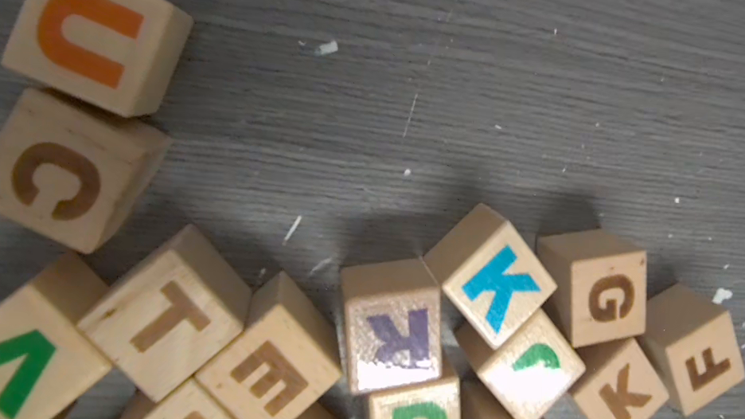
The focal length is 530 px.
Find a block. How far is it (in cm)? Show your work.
Pixel: (71, 162)
Endpoints: (40, 232), (96, 111)
Span in pixels = √((96 − 40)² + (232 − 111)²) = 133 px
True span ≈ 3.1 cm
Depth = focal length × true span ÷ span in pixels = 530 × 3.1 ÷ 133 = 12.4 cm
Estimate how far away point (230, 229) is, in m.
0.173
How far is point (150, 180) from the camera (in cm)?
16.2
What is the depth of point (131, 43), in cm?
13.3
